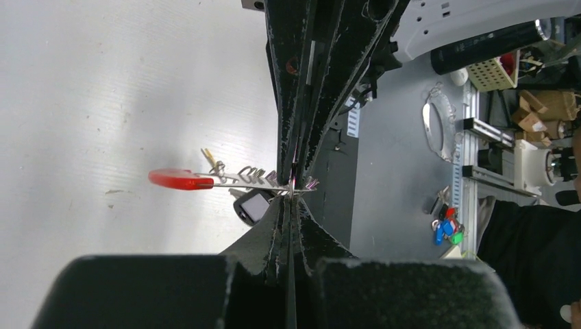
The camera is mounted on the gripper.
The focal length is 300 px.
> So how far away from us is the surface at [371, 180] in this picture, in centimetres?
Looks like 56.0 cm.
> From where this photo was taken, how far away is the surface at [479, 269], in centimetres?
Maybe 3.3 cm.
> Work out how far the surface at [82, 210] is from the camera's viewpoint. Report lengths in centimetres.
31.3 cm or so.
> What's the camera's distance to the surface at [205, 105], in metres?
Its depth is about 0.395 m.
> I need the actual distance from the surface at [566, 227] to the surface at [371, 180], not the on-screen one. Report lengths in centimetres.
They're about 70.1 cm apart.
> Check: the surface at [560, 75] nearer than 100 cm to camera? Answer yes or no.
No
